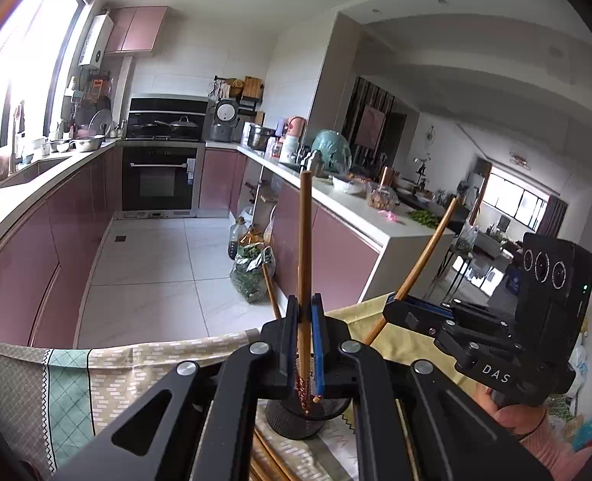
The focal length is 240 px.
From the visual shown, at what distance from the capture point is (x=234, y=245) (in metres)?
1.806

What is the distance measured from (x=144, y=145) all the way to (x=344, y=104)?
273.8cm

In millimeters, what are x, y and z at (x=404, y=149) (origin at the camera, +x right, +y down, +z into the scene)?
(2145, -1819, 4079)

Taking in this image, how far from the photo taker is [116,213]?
6.088 feet

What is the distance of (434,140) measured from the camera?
412.0cm

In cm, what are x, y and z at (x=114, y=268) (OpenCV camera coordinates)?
(-132.9, 20.4, 134.8)

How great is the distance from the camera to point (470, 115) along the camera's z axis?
2836 mm

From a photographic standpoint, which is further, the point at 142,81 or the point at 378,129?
the point at 378,129

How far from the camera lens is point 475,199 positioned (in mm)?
5306

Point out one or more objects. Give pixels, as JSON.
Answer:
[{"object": "mesh holder", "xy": [295, 419]}]

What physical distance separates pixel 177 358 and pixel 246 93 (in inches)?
111.09

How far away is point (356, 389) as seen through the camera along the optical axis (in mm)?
65

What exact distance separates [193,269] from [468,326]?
1.745m

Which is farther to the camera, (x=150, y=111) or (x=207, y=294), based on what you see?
(x=150, y=111)

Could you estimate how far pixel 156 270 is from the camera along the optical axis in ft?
4.897

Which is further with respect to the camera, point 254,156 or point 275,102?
point 275,102

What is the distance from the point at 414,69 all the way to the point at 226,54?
221.5 centimetres

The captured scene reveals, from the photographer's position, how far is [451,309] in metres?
0.155
